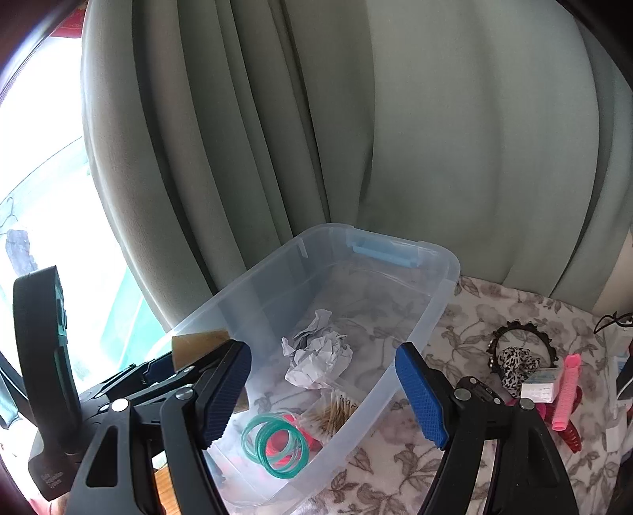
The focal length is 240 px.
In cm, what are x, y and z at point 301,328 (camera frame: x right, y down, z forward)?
(-2.7, 7.0, 34.1)

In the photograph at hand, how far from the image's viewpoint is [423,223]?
38.4 cm

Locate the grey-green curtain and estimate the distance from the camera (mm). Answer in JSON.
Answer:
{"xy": [396, 139], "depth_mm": 303}

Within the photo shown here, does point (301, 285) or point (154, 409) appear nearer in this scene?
point (154, 409)

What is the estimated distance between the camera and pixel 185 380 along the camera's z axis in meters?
0.100

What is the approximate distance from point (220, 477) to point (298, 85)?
0.605m

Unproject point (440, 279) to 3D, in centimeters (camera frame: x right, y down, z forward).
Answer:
(12.9, 0.0, 23.8)

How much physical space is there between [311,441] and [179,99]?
1.314ft

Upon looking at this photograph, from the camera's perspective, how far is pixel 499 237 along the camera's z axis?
1.061 feet

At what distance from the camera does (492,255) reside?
0.349m

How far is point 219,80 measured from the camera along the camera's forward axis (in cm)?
22.6

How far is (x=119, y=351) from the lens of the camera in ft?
2.206

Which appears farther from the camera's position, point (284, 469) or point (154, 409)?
point (284, 469)

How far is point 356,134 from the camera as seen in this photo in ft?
1.130

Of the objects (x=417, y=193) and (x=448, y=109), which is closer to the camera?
(x=448, y=109)

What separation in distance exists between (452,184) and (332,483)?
42.8 cm

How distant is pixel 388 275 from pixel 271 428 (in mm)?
227

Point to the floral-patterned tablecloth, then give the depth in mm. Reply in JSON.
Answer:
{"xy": [467, 321], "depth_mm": 342}

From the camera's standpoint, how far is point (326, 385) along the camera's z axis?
295 mm
